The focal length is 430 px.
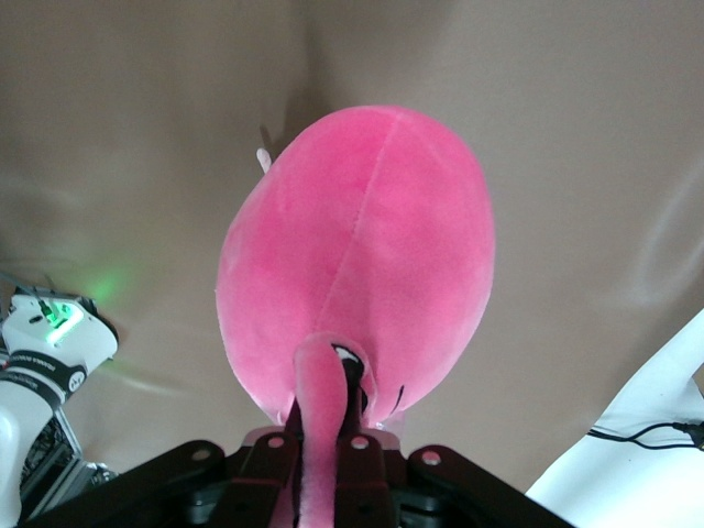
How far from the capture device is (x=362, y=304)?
6.30 inches

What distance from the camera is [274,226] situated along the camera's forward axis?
176 mm

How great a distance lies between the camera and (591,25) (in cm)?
42.0

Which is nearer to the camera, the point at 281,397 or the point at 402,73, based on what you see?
the point at 281,397

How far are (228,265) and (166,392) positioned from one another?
3.130 feet

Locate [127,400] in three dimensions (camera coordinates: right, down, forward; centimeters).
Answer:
(-57.3, 33.2, 106.3)

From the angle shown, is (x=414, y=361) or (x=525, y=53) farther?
(x=525, y=53)

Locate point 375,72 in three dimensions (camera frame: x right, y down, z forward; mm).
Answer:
(23, -223, 482)

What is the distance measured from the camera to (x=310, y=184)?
0.587 ft

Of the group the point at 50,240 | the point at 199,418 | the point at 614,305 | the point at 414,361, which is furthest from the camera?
the point at 199,418

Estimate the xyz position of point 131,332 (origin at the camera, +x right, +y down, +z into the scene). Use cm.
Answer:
(-46.3, 13.3, 87.7)

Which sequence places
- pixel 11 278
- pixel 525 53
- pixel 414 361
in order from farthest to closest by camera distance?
pixel 11 278 → pixel 525 53 → pixel 414 361

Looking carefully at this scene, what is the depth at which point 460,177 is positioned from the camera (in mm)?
190

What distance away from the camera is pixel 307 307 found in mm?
158

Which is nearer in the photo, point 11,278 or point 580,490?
point 11,278

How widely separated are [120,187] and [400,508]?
68.3cm

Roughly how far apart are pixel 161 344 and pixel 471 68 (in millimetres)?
776

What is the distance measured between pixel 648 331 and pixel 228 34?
0.712 metres

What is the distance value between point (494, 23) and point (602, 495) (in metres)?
0.988

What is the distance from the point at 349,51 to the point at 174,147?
28.0 cm

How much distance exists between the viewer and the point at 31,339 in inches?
30.21

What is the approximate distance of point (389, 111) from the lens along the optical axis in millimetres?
200

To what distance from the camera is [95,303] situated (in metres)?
0.839
